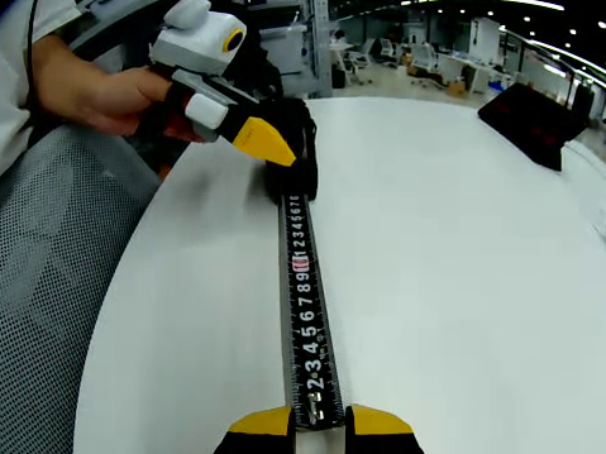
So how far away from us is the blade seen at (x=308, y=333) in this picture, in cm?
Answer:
approximately 13.1 centimeters
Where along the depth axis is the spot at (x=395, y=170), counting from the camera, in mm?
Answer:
approximately 281 millimeters
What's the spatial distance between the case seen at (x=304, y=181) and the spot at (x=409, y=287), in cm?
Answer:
approximately 12.8 centimeters
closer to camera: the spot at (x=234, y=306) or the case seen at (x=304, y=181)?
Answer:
the spot at (x=234, y=306)
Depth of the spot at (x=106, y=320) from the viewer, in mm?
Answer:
approximately 170 millimeters
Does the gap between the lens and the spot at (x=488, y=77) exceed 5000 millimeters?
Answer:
nope
